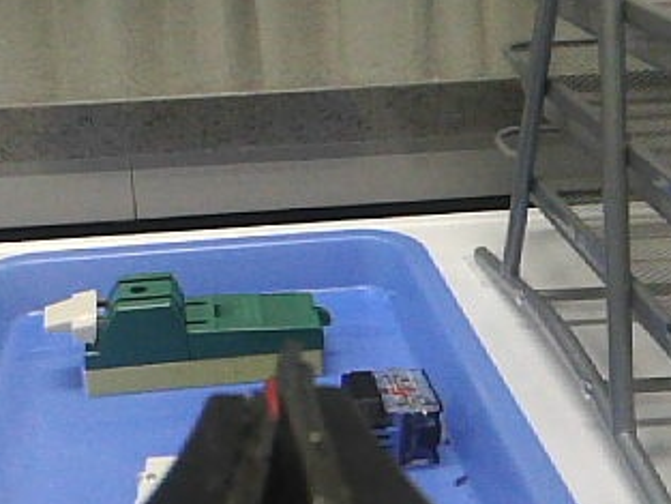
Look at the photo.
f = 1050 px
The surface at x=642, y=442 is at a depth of 488 mm.
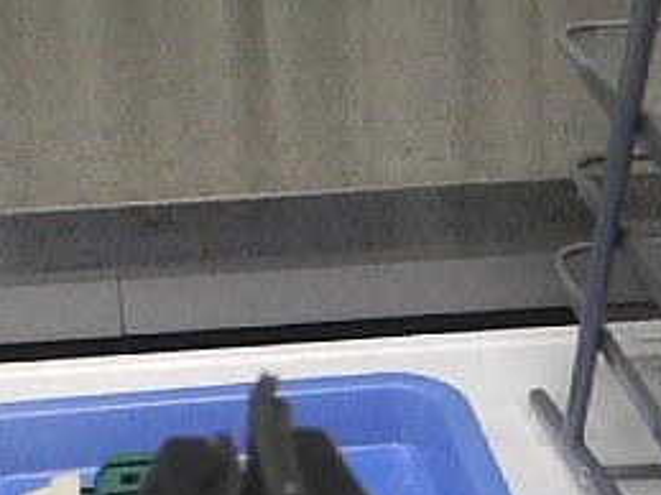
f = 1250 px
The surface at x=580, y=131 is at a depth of 787 mm.
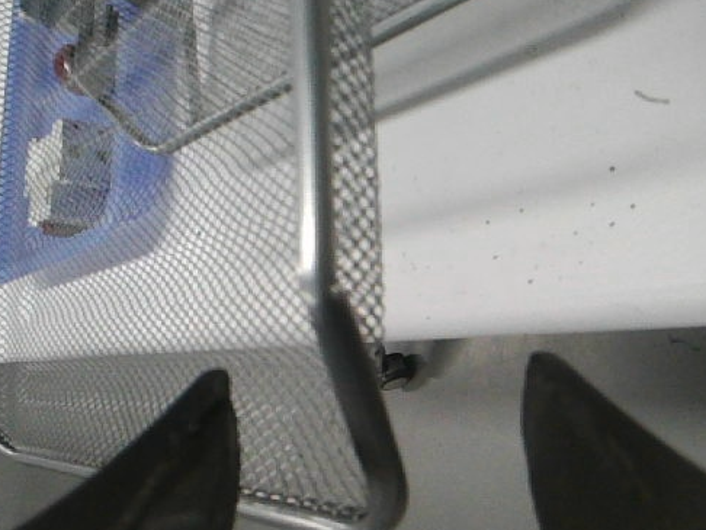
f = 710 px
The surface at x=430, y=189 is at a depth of 260 mm.
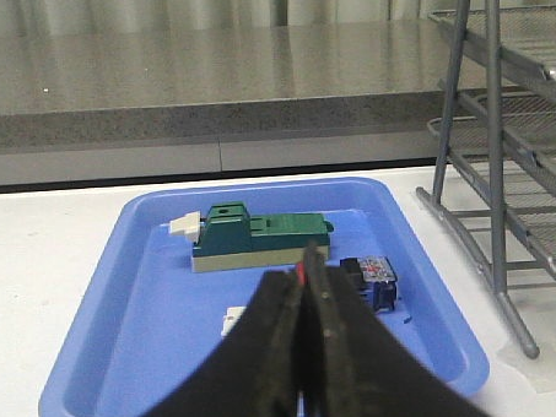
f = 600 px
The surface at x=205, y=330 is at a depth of 457 mm.
